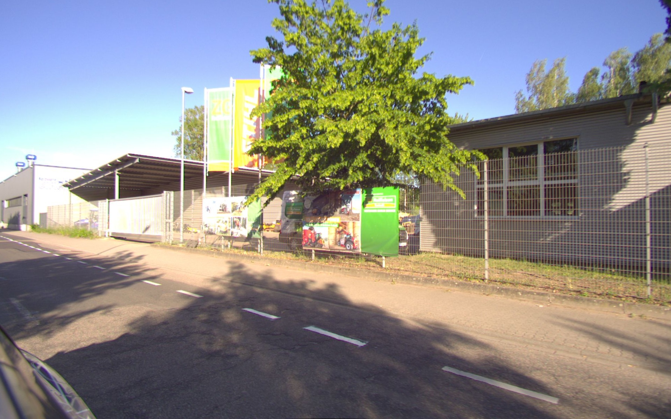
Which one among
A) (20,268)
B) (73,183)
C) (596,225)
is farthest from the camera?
(73,183)

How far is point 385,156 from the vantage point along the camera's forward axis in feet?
28.2

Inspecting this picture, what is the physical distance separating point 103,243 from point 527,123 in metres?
23.2

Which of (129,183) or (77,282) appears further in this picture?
(129,183)

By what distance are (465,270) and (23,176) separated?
5354cm

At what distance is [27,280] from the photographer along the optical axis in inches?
348

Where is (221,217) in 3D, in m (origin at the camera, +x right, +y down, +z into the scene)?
(-4.37, 0.34, 13.92)

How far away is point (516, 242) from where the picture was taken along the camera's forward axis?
10836 mm

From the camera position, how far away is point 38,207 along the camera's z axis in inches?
1533

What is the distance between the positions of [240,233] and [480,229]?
8404mm

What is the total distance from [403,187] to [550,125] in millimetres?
4712

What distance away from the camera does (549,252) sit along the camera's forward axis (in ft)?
33.6

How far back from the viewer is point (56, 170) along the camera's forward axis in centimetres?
4021

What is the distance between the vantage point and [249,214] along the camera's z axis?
12.6 meters

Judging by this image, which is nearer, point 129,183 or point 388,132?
point 388,132

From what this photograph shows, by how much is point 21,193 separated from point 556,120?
56.6 metres

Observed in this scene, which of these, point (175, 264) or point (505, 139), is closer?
point (505, 139)

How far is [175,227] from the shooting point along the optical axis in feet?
53.9

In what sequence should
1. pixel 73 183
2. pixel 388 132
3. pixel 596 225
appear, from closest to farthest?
pixel 388 132 → pixel 596 225 → pixel 73 183

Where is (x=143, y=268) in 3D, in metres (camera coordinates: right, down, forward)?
(-6.32, 2.00, 11.82)

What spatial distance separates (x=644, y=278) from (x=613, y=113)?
4.34m

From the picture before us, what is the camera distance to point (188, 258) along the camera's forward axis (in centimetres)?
1364

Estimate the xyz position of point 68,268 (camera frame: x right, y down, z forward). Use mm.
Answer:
(-8542, 1912, 11390)
